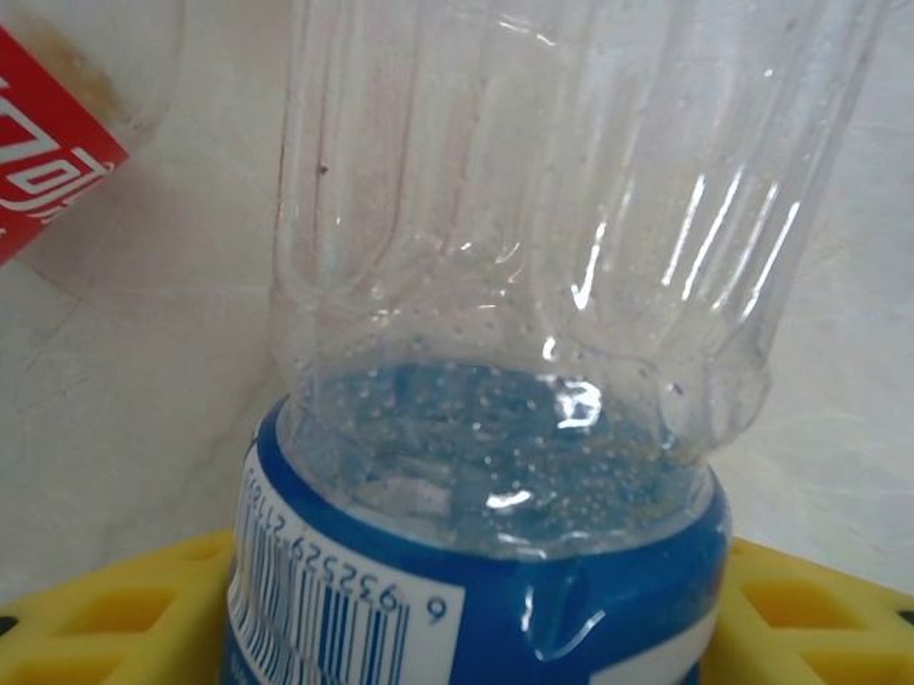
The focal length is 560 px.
gap fingertips the red-labelled bottle at [43, 159]	0.084 metres
